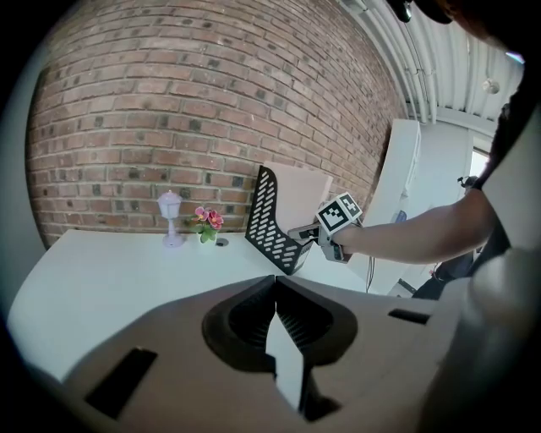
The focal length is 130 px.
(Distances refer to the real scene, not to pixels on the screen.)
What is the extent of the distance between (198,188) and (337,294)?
49.2 centimetres

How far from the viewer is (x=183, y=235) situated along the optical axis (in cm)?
44.1

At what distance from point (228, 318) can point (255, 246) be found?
18.11 inches

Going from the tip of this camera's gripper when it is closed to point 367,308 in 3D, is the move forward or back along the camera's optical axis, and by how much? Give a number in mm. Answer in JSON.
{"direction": "back", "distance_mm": 64}

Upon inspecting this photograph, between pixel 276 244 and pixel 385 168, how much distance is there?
1.269 m

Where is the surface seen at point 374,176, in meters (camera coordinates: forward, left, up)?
(1.037, -1.019, 0.389)

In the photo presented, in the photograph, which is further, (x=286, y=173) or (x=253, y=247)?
(x=253, y=247)

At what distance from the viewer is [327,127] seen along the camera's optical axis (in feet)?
1.841

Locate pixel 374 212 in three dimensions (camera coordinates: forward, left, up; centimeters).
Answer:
(104.3, -98.4, 2.7)

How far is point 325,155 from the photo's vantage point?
2.078ft

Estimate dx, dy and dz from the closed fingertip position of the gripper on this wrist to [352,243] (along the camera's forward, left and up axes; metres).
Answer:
(0.150, -0.174, -0.010)

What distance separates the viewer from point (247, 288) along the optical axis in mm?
76

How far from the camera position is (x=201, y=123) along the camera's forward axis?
1.095 feet

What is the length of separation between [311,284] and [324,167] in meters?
0.718

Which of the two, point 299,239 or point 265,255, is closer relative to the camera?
point 299,239

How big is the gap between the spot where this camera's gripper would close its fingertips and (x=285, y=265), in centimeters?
32.1

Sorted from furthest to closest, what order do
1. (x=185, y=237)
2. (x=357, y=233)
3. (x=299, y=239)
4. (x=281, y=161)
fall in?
1. (x=281, y=161)
2. (x=185, y=237)
3. (x=299, y=239)
4. (x=357, y=233)

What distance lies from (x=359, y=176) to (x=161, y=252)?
4.219ft

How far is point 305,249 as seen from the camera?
392 millimetres

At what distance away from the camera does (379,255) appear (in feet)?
0.711

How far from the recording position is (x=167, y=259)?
0.320m

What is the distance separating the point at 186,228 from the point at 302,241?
0.441m

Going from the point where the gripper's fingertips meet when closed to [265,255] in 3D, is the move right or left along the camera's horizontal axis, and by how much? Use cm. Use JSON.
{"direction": "left", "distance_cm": 3.1}

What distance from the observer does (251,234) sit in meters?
0.510

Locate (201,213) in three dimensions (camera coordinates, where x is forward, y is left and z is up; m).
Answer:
(0.361, 0.216, 0.006)

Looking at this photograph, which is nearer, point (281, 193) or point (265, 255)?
point (281, 193)

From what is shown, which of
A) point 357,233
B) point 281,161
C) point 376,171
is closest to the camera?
point 357,233
